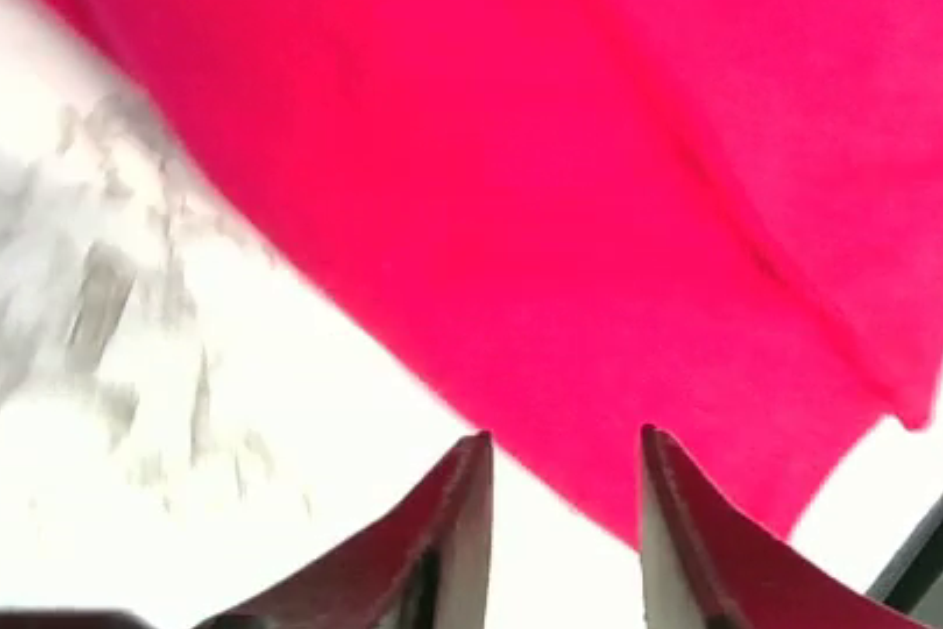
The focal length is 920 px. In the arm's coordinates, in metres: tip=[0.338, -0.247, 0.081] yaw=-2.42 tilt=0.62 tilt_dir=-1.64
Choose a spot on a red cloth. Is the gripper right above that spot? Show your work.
Red cloth: at (655, 96)
Going straight down, the gripper lands at: (429, 307)
Offset right in the image: about 0.058 m
Offset up in the image: about 0.040 m
Image right, in the arm's axes = (cos(yaw), sin(yaw)) = (cos(-2.42), sin(-2.42)) = (-0.751, -0.661)
Image up, in the arm's axes = (-sin(yaw), cos(yaw)) = (0.661, -0.751)
Move = offset right * image right + offset up * image up = 0.058 * (-0.751, -0.661) + 0.040 * (0.661, -0.751) = (-0.017, -0.068) m
Goal = tip + move = (0.338, -0.247) + (-0.017, -0.068) = (0.321, -0.315) m
Distance to move = sqrt((-0.017)^2 + (-0.068)^2) = 0.070 m
Lined up (within 0.02 m)? 0.070 >= 0.02, so no
